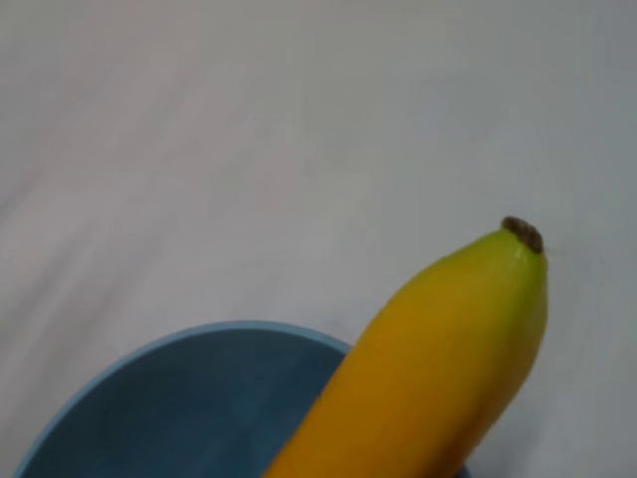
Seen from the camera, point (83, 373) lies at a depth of 306 mm.
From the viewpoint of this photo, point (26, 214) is 369 mm away.
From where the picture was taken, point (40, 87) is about 427 mm away.
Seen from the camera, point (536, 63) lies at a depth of 335 mm.
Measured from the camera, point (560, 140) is 308 mm away.
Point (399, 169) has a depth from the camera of 322 mm.
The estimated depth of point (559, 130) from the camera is 310 mm.
